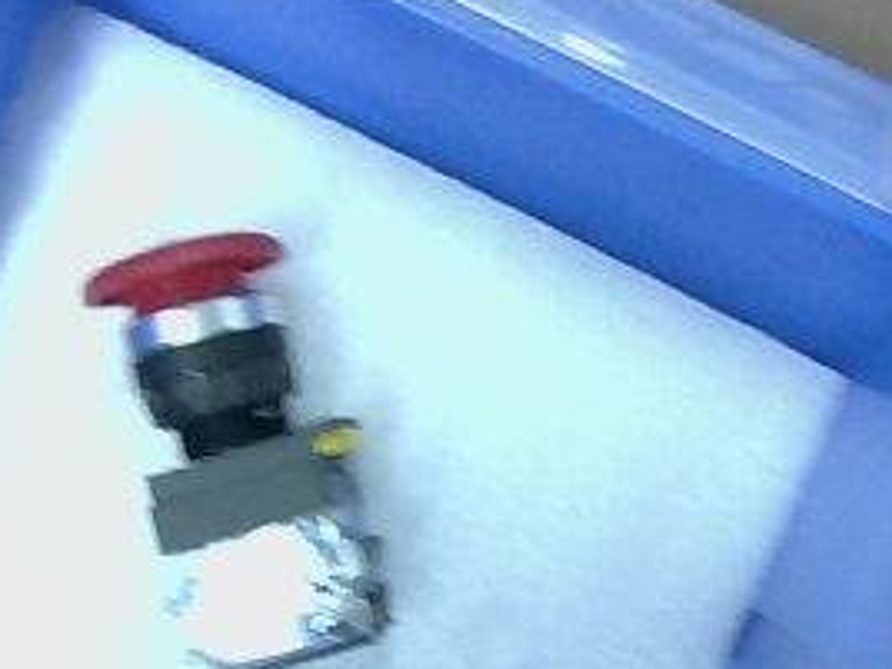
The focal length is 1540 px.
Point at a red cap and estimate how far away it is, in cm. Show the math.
Pixel: (184, 271)
Edges: (84, 296), (282, 250)
Span in pixels = sqrt((282 - 84)^2 + (296 - 250)^2) = 203 px
True span: about 3.5 cm
Distance from the camera = focal length * true span / span in pixels = 1540 * 3.5 / 203 = 26.6 cm
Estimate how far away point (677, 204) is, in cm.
29.0
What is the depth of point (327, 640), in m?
0.275
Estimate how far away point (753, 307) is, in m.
0.310
